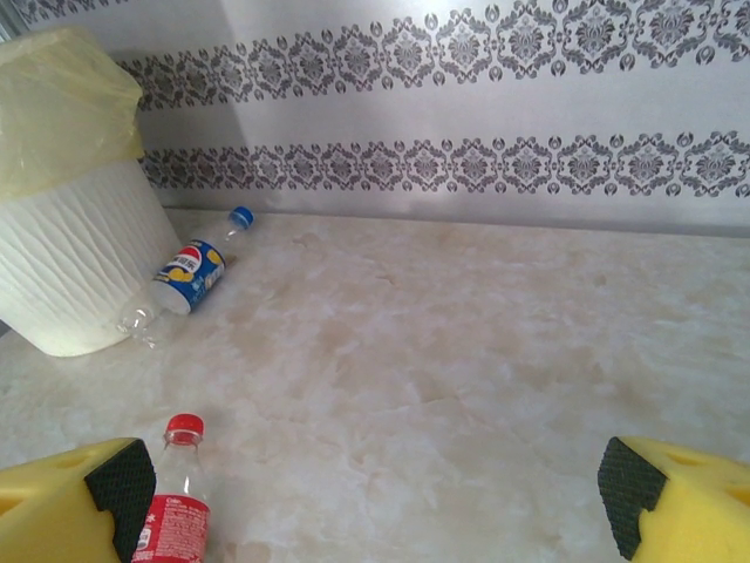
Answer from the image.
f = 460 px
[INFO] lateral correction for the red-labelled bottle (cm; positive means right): -14.2
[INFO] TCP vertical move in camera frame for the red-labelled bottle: down
